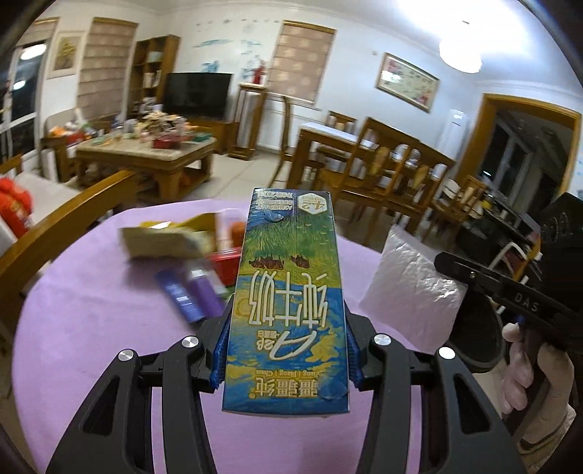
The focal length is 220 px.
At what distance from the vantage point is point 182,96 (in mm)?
2656

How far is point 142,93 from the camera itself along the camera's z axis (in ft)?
8.609

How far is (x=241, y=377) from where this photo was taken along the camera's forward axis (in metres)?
0.063

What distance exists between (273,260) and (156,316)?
190mm

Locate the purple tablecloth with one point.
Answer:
[91,328]

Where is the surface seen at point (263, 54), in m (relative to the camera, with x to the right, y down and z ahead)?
(-0.356, -2.901, 2.506)

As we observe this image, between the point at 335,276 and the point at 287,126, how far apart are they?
6.995ft

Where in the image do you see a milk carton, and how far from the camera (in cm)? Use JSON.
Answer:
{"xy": [288, 303], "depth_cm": 8.0}

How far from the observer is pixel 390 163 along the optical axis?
1455 mm

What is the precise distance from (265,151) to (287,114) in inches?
61.79

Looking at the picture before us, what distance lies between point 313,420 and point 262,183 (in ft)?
7.965

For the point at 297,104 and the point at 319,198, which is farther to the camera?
the point at 297,104

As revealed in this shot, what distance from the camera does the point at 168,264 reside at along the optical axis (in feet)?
0.871

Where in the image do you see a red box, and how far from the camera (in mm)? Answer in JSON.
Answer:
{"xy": [228, 264], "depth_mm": 241}

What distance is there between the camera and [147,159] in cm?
133.2

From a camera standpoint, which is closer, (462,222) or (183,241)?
(183,241)

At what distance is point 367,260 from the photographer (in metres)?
0.372

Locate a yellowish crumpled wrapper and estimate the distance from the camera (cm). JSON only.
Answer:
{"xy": [164, 241], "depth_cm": 25.1}

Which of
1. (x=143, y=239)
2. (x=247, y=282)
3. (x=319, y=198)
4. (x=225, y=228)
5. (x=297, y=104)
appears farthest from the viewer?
(x=297, y=104)

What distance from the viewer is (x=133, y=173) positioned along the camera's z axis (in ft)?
2.583

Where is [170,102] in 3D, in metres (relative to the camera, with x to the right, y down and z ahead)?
(-1.855, -2.265, 2.714)
